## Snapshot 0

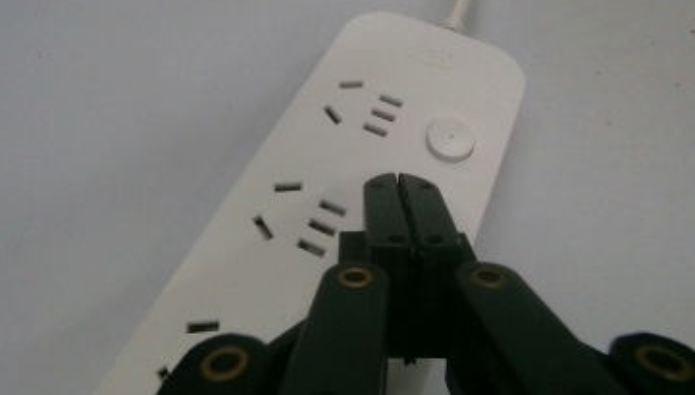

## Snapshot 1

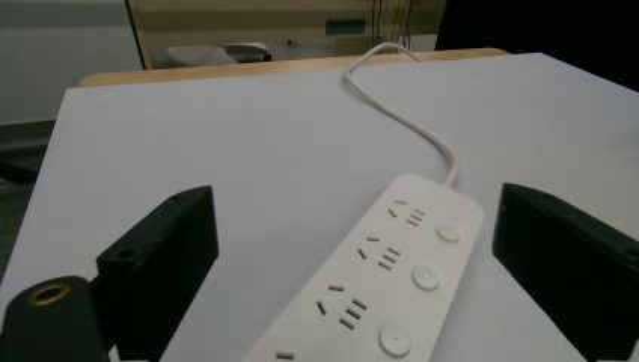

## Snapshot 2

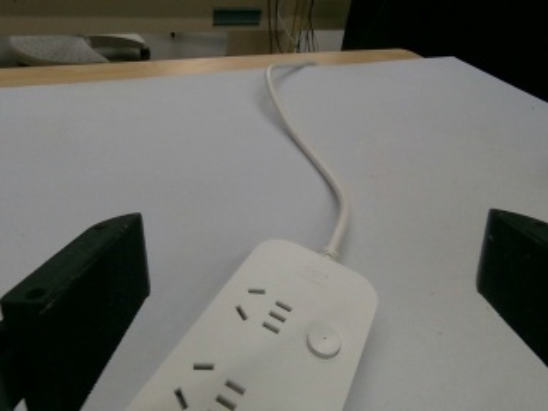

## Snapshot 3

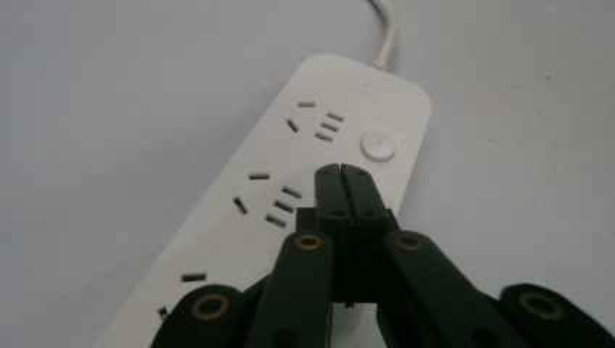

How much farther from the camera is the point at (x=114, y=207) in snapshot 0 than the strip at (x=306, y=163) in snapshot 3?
2.5 cm.

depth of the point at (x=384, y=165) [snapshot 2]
33.3 cm.

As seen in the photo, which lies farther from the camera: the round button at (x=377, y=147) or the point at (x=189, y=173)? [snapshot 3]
The point at (x=189, y=173).

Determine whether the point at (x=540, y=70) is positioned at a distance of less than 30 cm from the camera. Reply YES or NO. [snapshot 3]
YES.

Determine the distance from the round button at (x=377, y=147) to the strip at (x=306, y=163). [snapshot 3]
3.0 cm.

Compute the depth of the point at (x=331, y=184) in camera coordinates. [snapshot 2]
29.1 cm.

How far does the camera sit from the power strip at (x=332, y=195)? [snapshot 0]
11.7 cm.

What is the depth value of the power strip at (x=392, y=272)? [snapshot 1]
18.1 cm.

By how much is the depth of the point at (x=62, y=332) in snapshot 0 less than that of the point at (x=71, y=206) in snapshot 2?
10.7 cm.

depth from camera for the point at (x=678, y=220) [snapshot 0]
14.8 cm.

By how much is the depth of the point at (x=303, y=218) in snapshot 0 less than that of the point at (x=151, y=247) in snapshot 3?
2.1 cm.

